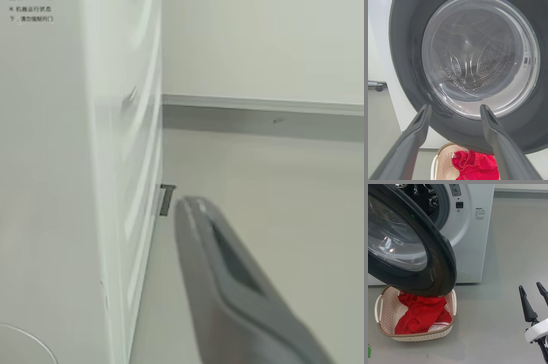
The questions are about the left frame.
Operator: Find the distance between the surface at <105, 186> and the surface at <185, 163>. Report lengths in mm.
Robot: 558mm
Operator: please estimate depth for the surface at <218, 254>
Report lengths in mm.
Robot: 94mm
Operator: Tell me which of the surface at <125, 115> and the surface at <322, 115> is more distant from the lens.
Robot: the surface at <322, 115>
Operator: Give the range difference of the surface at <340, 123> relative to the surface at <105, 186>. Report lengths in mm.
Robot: 680mm
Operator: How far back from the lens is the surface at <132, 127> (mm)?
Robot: 529mm
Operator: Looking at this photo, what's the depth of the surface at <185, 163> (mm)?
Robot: 979mm
